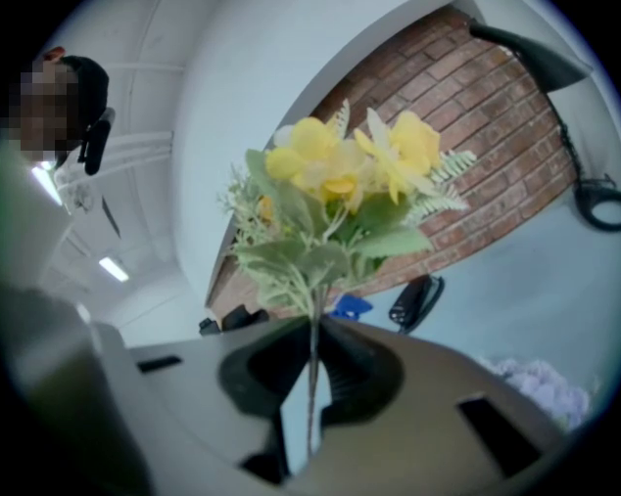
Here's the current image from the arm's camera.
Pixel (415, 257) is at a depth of 42.2 cm.
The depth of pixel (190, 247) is 163.4 cm.
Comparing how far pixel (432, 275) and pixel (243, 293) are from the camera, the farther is pixel (243, 293).
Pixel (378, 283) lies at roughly 53.2 cm from the camera.
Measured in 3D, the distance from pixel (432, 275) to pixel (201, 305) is 484.9 cm.
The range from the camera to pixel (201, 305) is 344.3 cm.
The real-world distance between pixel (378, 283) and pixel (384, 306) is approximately 11.0 cm.
